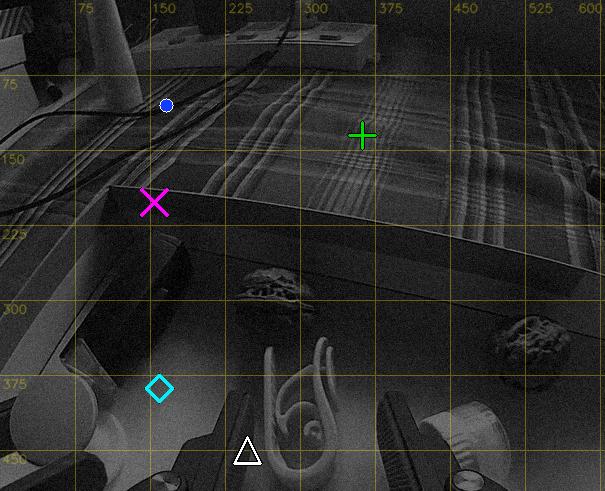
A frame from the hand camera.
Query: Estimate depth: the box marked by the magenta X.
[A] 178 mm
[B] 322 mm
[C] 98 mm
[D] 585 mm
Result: A
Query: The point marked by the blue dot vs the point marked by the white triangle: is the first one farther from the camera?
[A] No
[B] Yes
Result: B
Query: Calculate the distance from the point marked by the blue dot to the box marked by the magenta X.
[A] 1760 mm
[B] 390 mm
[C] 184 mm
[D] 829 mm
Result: C
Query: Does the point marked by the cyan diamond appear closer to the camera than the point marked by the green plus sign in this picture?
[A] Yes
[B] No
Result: A
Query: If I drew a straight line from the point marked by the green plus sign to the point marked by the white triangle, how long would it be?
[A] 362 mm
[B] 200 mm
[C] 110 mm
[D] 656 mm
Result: B
